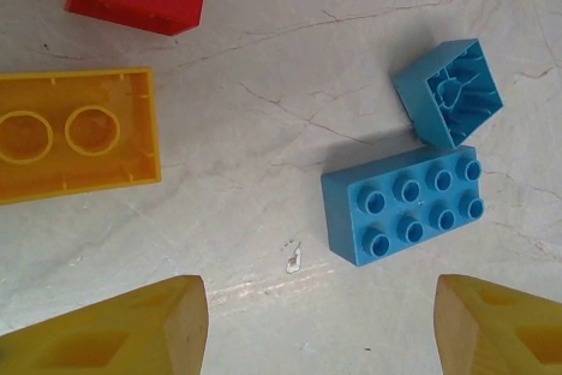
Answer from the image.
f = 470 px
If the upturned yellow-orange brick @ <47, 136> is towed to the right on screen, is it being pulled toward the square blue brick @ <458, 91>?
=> yes
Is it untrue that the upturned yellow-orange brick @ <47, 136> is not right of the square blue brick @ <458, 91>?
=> no
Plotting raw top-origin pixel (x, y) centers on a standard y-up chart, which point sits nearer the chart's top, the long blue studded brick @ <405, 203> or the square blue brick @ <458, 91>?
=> the long blue studded brick
